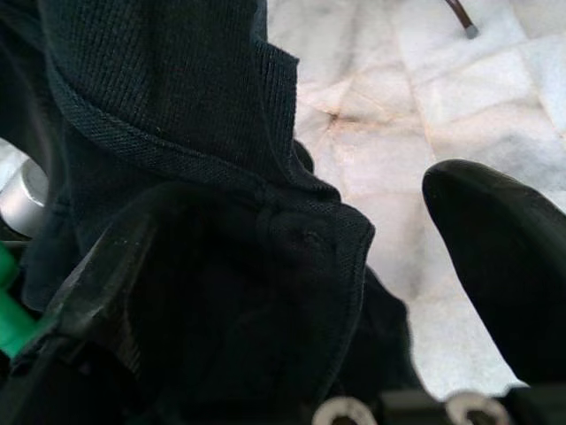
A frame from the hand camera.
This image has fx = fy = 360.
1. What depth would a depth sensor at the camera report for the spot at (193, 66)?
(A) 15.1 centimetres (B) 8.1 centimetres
B
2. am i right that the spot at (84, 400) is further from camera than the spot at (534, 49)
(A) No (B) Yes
A
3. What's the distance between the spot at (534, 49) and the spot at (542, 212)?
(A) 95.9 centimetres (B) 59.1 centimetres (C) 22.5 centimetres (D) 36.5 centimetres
A
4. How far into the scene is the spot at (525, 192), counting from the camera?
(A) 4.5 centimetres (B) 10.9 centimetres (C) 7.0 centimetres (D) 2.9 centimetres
C
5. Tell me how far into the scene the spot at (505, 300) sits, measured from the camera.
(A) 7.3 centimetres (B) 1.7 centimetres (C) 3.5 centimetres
A
